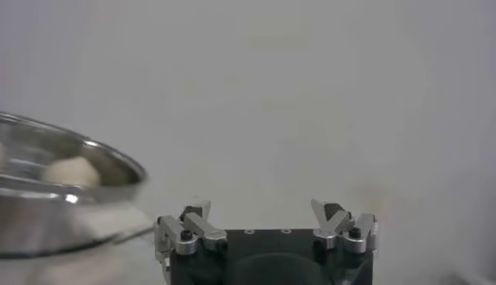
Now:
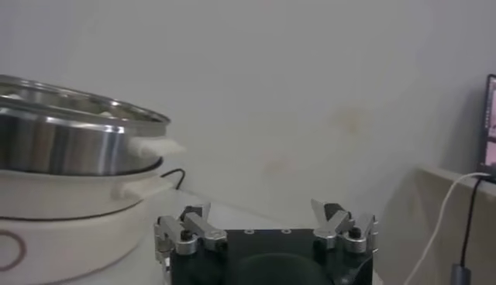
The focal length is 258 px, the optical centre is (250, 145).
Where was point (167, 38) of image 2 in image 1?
[174, 81]
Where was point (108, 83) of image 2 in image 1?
[107, 120]
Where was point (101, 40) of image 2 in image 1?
[110, 77]
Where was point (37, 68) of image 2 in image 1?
[43, 97]
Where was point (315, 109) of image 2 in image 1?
[327, 177]
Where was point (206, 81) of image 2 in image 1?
[208, 131]
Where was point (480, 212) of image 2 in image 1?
out of view
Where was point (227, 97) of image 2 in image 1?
[229, 151]
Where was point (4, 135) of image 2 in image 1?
out of view
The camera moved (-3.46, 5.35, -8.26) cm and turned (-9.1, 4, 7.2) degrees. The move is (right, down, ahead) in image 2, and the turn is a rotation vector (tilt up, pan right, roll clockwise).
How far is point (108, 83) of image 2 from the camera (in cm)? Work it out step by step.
Same point in image 1: (107, 120)
Lens distortion: small
With the camera's turn undone = (107, 120) rotated by (9.1, -4, -7.2) degrees = (74, 97)
Parallax in x = 74 - 108 = -34 px
Pixels from centre = 74 - 250 = -176 px
Depth = (focal length * move right - pixels from centre * move ahead) / parallax = (258 * (-3.46) - (-176) * (-8.26)) / (-34) = (-892.68 - 1453.76) / (-34) = -2346.44 / (-34) = 69.0 cm
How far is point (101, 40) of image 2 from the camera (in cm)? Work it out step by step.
Same point in image 1: (110, 77)
Lens distortion: small
With the camera's turn undone = (110, 77) rotated by (9.1, -4, -7.2) degrees = (66, 48)
Parallax in x = 66 - 101 = -35 px
Pixels from centre = 66 - 250 = -184 px
Depth = (focal length * move right - pixels from centre * move ahead) / parallax = (258 * (-3.46) - (-184) * (-8.26)) / (-35) = (-892.68 - 1519.84) / (-35) = -2412.52 / (-35) = 68.9 cm
